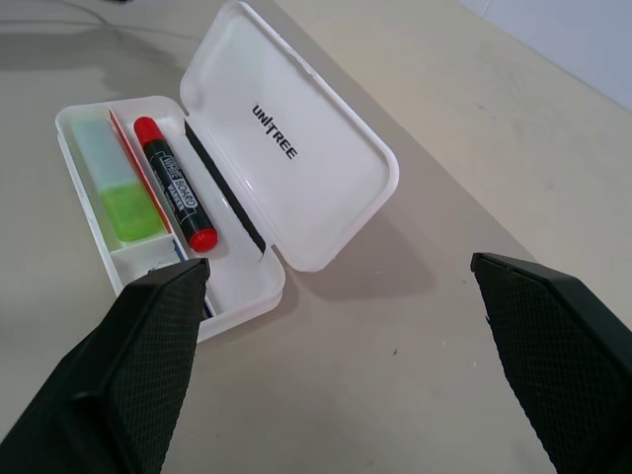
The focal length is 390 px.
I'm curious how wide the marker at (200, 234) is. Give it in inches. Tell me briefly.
The estimated width of the marker at (200, 234) is 0.7 inches.

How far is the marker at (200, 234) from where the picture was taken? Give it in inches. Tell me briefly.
The marker at (200, 234) has a depth from the camera of 9.3 inches.

